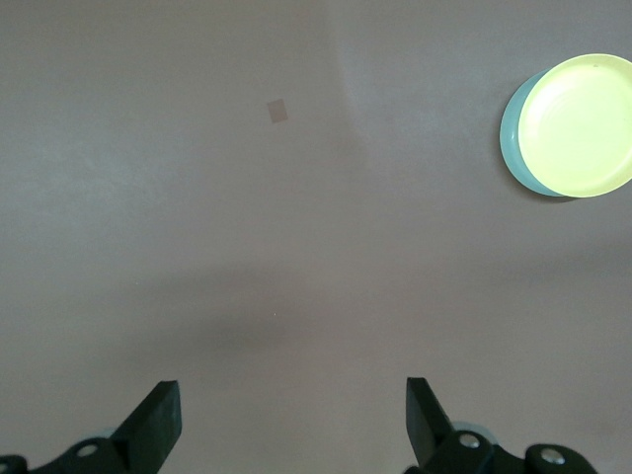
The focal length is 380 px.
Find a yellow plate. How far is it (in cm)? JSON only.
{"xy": [578, 124], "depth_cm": 51.6}
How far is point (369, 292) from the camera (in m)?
0.583
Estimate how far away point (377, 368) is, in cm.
59.9
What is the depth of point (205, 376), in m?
0.614
